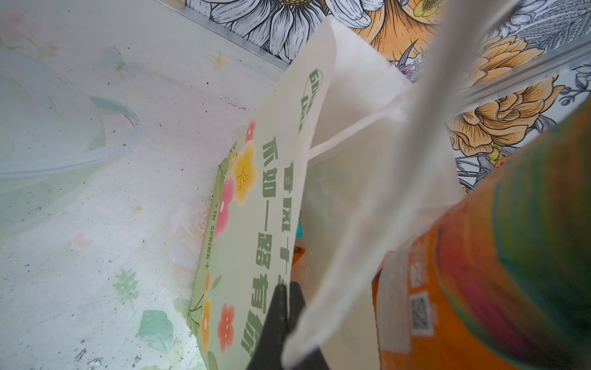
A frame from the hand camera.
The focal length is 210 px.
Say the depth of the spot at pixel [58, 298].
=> Roughly 8.3 in.
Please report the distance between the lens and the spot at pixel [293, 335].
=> The spot at pixel [293, 335] sits about 2.6 in away.
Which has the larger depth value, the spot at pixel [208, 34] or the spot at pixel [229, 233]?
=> The spot at pixel [208, 34] is deeper.
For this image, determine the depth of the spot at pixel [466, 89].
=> Approximately 22.7 in.
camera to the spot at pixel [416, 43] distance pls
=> It's about 17.6 in away.
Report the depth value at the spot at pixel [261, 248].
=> 4.4 in, roughly.
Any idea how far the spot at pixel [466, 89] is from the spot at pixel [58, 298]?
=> I'd say 34.9 in.
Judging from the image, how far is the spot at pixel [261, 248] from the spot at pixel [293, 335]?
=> 2.0 in
